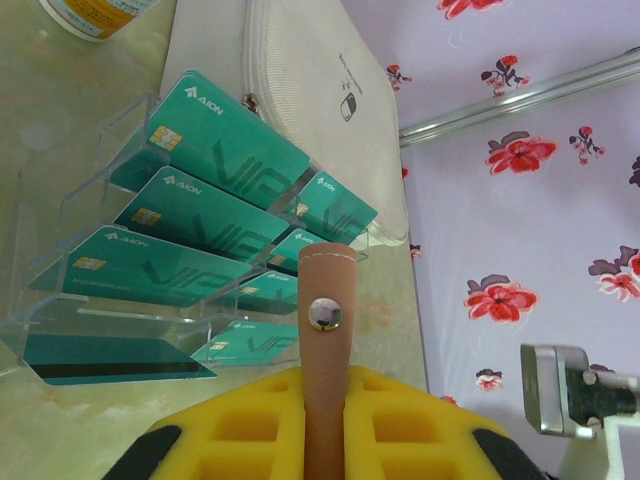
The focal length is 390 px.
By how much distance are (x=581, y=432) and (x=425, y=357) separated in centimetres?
57.6

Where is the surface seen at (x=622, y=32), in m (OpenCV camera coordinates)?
(0.475, -0.326, 0.613)

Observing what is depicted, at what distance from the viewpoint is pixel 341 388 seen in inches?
2.96

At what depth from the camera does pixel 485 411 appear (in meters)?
0.670

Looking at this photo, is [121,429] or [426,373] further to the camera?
[426,373]

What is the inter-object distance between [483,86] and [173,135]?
2.327 ft

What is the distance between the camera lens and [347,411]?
0.071 m

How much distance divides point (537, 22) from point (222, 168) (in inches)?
24.24

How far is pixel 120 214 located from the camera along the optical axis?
16.2cm

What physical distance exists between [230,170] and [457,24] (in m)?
0.539

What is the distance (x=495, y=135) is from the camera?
0.765 metres

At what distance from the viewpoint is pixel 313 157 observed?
0.263m

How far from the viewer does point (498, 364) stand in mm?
676

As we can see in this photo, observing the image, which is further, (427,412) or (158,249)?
(158,249)

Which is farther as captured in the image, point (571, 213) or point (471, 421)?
point (571, 213)

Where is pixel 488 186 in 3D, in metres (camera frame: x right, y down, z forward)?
(0.324, -0.102, 0.752)

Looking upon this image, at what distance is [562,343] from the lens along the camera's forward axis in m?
0.634

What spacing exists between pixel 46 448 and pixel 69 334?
0.168 feet

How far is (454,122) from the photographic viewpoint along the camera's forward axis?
0.794 metres

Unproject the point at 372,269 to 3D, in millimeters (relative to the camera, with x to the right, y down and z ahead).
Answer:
(76, 43, 568)

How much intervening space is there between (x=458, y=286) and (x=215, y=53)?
24.59 inches

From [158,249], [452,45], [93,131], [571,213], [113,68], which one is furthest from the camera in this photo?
[571,213]

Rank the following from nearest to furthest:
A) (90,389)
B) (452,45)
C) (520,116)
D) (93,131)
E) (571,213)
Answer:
(90,389), (93,131), (452,45), (571,213), (520,116)
